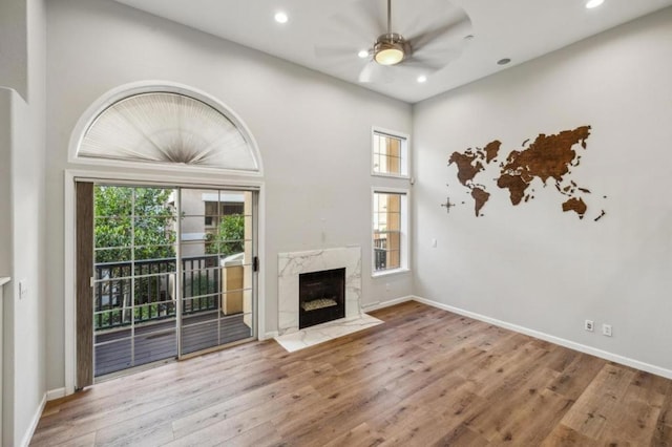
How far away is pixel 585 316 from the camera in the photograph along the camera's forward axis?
3.69 meters

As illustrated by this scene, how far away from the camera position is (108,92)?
2.94 meters

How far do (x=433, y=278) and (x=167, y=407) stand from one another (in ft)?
14.4

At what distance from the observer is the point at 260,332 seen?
3965 mm

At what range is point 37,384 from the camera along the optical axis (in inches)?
97.7

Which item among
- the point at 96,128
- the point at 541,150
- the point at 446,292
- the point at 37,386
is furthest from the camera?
the point at 446,292

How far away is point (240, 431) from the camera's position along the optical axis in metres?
2.33

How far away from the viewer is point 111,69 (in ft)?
9.72

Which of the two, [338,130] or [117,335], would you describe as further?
[338,130]

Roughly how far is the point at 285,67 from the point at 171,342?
3912mm

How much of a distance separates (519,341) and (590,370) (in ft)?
2.64

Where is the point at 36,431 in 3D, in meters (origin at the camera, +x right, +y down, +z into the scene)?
(-2.37, 1.65, 2.32)

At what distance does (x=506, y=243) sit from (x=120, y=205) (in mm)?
5056

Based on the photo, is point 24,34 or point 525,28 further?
point 525,28

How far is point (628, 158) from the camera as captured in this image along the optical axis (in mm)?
3354

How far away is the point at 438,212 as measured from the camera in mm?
5316

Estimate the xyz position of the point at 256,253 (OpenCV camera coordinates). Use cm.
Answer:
(-107, 40, 394)

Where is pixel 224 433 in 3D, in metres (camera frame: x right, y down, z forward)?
(-0.88, 1.66, 2.30)

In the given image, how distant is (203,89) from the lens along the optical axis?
11.4ft

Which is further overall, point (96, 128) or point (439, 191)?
point (439, 191)

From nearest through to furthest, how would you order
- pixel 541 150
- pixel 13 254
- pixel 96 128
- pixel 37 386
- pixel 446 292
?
pixel 13 254, pixel 37 386, pixel 96 128, pixel 541 150, pixel 446 292

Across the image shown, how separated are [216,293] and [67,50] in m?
2.88

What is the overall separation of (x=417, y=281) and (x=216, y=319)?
369 cm
